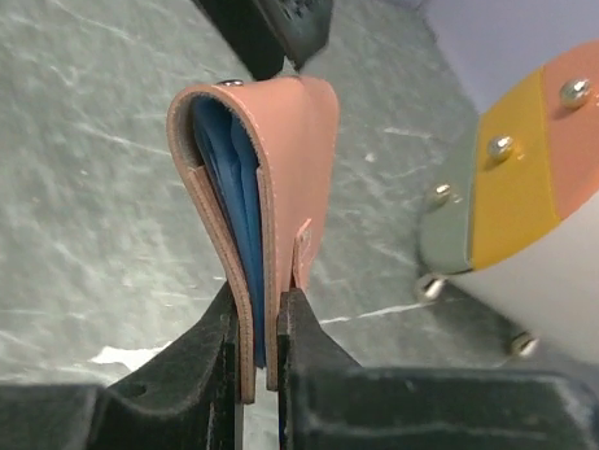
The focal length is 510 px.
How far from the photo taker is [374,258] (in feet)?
1.645

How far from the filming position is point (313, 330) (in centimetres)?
10.5

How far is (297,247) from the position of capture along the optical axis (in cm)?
13.8

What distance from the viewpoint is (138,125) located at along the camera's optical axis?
44.3 centimetres

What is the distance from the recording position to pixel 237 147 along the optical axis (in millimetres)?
115

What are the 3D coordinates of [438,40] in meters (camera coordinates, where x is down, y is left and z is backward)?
(-0.309, -0.233, -0.862)

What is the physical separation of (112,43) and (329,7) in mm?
393

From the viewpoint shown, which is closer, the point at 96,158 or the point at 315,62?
the point at 96,158

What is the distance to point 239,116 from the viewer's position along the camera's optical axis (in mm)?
105

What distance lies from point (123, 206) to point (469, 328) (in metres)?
0.353

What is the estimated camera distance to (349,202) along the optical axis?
528 millimetres

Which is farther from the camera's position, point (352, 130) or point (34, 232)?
point (352, 130)

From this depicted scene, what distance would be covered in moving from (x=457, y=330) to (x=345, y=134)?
0.246 metres

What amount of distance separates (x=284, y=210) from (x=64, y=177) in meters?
0.317

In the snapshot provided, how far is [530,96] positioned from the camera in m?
0.472

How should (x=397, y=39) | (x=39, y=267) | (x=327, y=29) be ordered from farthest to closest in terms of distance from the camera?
(x=397, y=39) > (x=39, y=267) > (x=327, y=29)

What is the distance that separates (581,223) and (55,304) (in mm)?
360

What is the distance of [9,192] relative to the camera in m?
0.355

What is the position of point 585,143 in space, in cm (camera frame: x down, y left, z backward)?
(-5.9, -20.8, -37.4)

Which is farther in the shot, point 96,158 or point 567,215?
point 96,158

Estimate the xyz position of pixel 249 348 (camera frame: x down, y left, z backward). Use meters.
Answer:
(0.029, 0.012, -0.119)

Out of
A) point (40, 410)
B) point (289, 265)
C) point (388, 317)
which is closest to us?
point (40, 410)

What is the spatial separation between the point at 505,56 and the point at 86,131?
618mm
